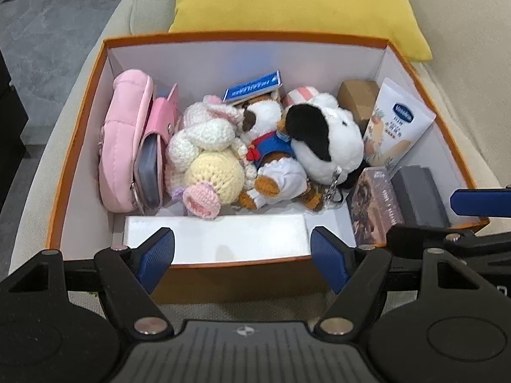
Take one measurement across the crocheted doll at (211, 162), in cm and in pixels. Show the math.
Real size ~ 9.1 cm
Opposite edges: (188, 209), (238, 109)
Apparent size = sqrt((238 - 188)**2 + (209 - 109)**2) = 112 px
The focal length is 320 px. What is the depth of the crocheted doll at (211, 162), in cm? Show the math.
Distance = focal length * real size / apparent size = 320 * 9.1 / 112 = 26.0 cm
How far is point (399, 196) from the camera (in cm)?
24.5
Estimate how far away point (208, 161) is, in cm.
25.2
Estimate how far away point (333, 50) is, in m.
0.300
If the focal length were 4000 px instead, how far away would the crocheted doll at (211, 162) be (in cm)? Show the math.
Distance = focal length * real size / apparent size = 4000 * 9.1 / 112 = 325.0 cm
